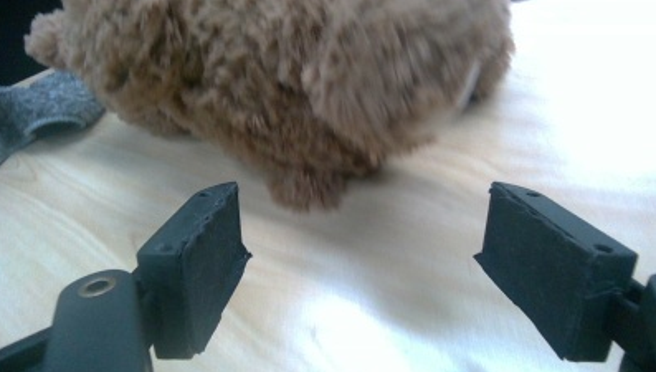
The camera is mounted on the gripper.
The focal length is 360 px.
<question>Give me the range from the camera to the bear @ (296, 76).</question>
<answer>Around 16.2 cm.</answer>
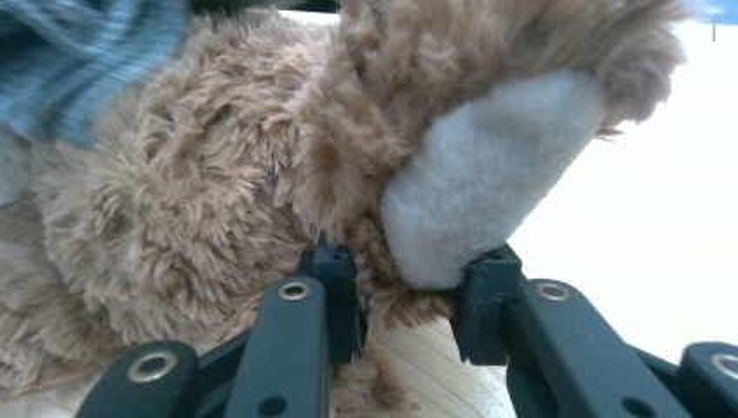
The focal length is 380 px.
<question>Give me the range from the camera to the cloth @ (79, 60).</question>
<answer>Around 9.9 cm.</answer>
